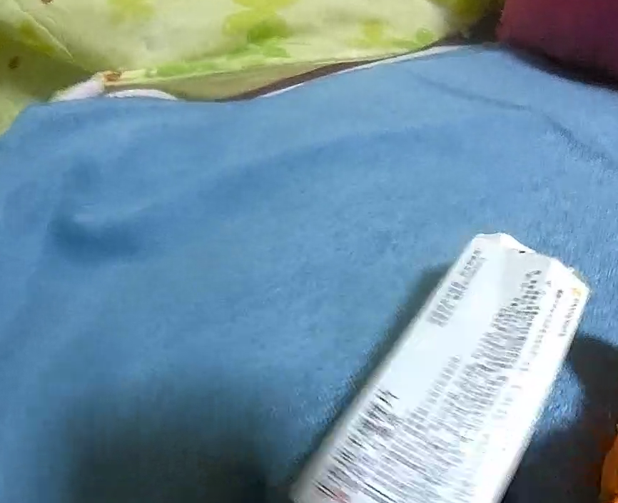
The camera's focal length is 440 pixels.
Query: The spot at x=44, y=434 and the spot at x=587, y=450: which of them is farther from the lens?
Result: The spot at x=44, y=434
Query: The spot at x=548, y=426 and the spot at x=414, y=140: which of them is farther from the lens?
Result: The spot at x=414, y=140
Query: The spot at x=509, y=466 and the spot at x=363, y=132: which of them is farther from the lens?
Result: The spot at x=363, y=132
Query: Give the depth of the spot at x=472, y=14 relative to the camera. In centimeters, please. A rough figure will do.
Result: Around 57 centimetres
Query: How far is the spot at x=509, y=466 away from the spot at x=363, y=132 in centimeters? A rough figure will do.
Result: Around 22 centimetres
